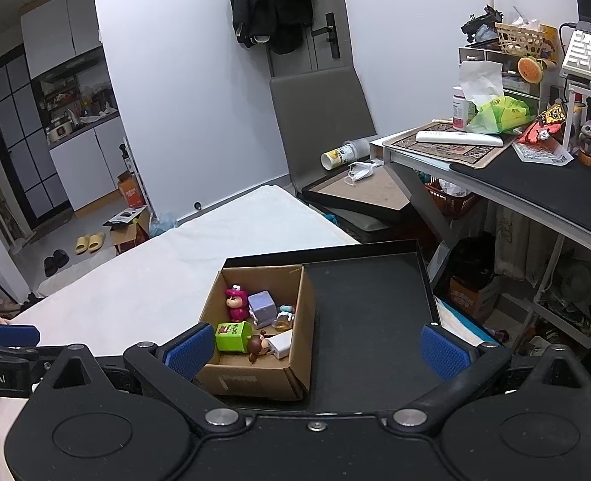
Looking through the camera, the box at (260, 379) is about 389 millimeters away.
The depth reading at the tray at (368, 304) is 553 millimeters.
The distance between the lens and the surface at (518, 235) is 640 millimeters.
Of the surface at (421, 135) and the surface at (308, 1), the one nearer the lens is the surface at (421, 135).
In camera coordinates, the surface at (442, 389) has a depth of 63 millimeters.
